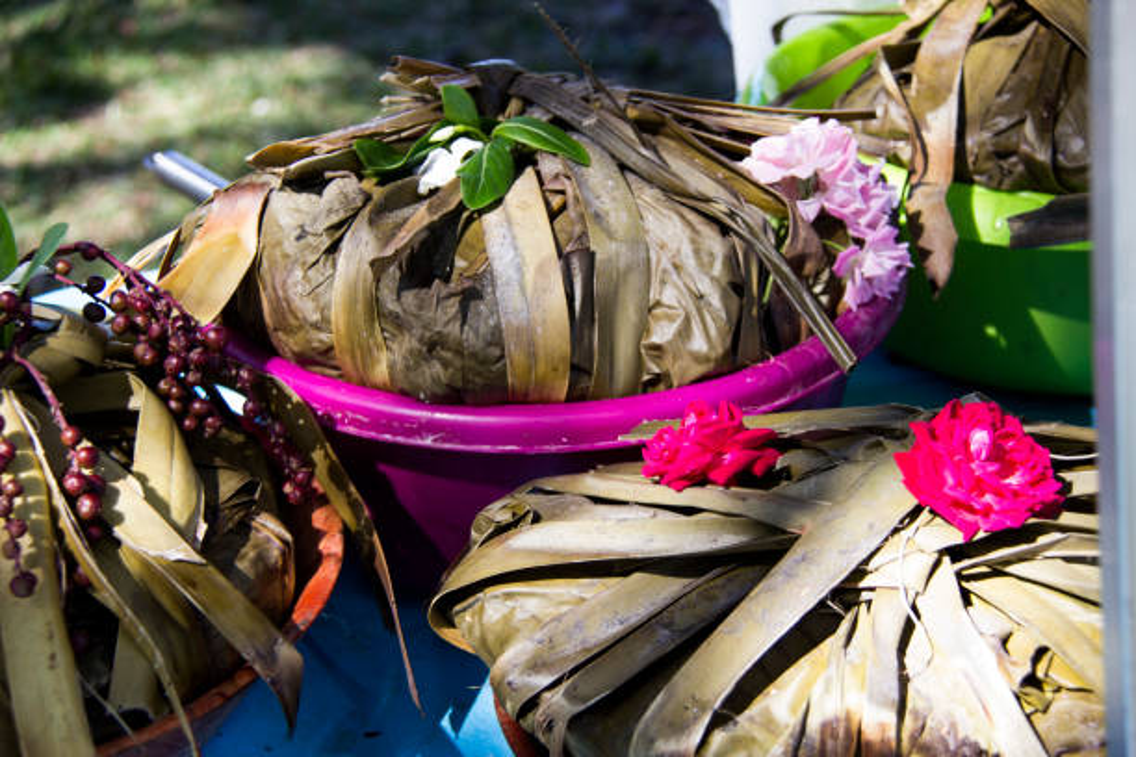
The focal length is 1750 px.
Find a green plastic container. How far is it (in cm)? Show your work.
Pixel: (986, 277)
Endpoints: (804, 32), (1068, 392)
Apparent span = √((1068 - 804)² + (392 - 32)²) = 446 px
Actual span ≈ 25.9 cm
Distance = focal length × actual span / apparent span = 1750 × 25.9 / 446 = 101.6 cm
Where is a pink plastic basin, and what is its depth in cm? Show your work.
Pixel: (526, 440)
Endpoints: (348, 468), (888, 329)
Apparent span = √((888 - 348)² + (468 - 329)²) = 558 px
Actual span ≈ 26.4 cm
Distance = focal length × actual span / apparent span = 1750 × 26.4 / 558 = 82.8 cm
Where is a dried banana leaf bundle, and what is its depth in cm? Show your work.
Pixel: (524, 255)
Endpoints: (167, 249), (825, 249)
Apparent span = 825 - 167 = 658 px
Actual span ≈ 31.5 cm
Distance = focal length × actual span / apparent span = 1750 × 31.5 / 658 = 83.8 cm
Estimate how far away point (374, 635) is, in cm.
88.6
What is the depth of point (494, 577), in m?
0.74
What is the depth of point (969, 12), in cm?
103.4
